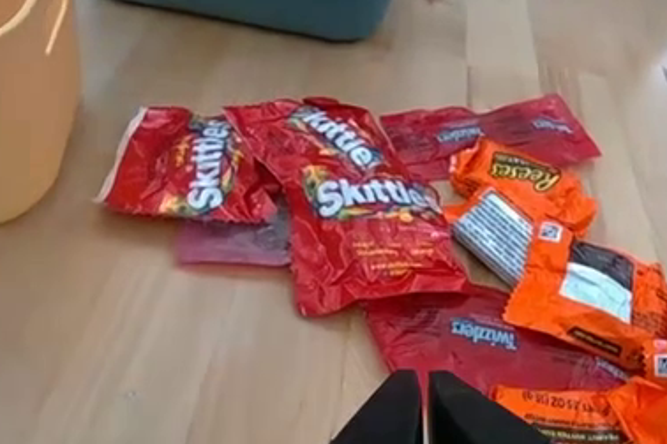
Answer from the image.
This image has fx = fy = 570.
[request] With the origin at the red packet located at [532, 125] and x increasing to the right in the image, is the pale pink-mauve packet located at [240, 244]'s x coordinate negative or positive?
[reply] negative
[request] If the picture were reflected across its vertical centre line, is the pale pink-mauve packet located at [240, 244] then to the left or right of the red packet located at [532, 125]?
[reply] right
